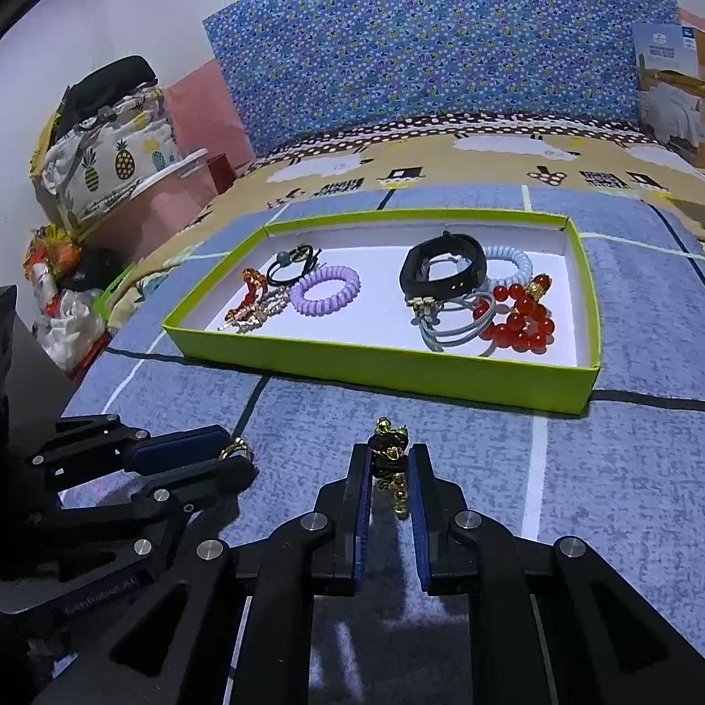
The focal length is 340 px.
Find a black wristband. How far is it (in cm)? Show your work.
Location: (415, 272)
Opposite edges: (399, 280), (484, 253)
Span in pixels = √((484 − 399)² + (280 − 253)²) = 89 px
Actual span ≈ 5.4 cm
Distance from the camera = focal length × actual span / span in pixels = 340 × 5.4 / 89 = 20.6 cm
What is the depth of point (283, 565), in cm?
6.2
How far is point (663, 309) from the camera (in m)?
0.167
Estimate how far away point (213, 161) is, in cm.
105.1
